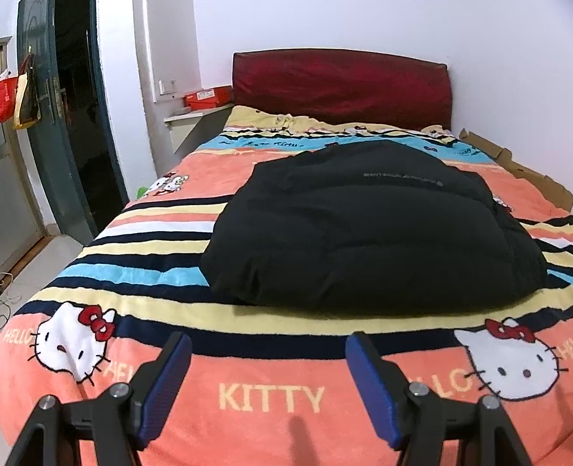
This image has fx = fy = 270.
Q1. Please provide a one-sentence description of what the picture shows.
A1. A large black padded item lies on a bed covered with a colourful cartoon-cat bedspread in a white-walled room, with an open dark door to the left and gripper fingers in the foreground.

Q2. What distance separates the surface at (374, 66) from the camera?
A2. 57.5 inches

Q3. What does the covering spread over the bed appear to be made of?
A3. Soft woven fabric

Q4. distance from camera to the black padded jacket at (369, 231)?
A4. 11.5 inches

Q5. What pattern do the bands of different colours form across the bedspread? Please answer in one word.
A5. Stripes

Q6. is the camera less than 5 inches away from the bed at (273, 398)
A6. nope

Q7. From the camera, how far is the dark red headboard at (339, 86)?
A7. 60.4 inches

